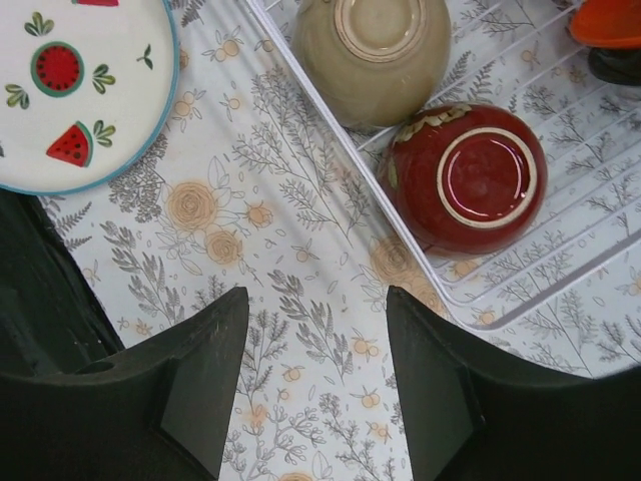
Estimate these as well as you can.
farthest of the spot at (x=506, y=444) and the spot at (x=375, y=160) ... spot at (x=375, y=160)
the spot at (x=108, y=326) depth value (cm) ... 32.7
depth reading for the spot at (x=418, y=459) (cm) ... 10.5
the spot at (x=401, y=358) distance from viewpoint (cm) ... 12.5
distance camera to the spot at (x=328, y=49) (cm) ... 23.5
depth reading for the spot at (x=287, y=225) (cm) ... 31.8
